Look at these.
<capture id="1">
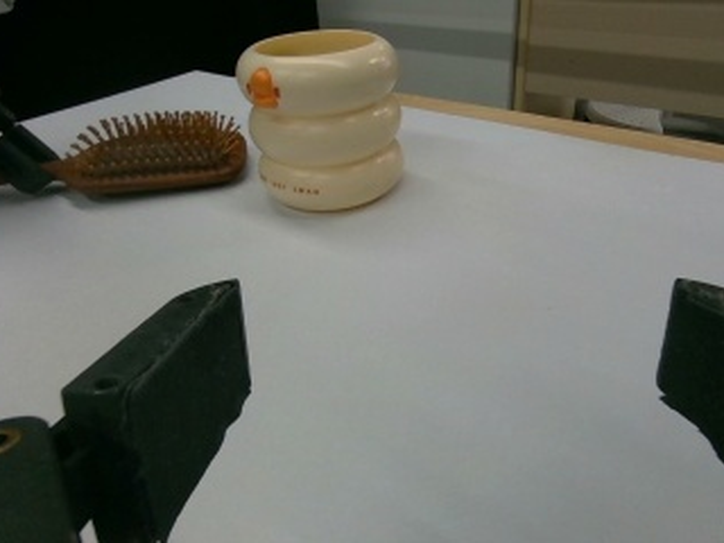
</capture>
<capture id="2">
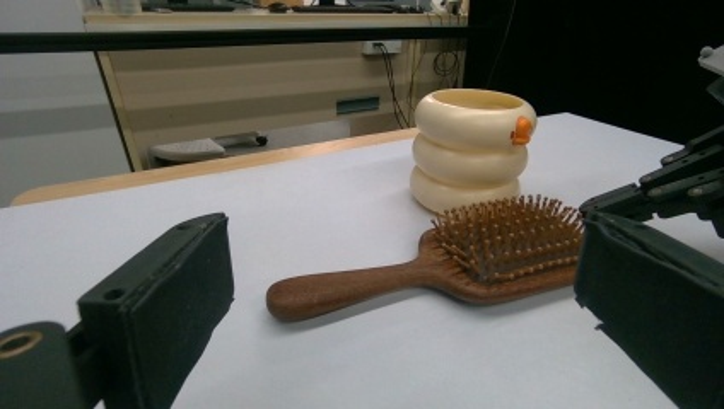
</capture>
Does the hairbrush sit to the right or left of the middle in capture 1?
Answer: Left
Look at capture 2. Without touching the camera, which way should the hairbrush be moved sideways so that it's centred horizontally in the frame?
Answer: Left
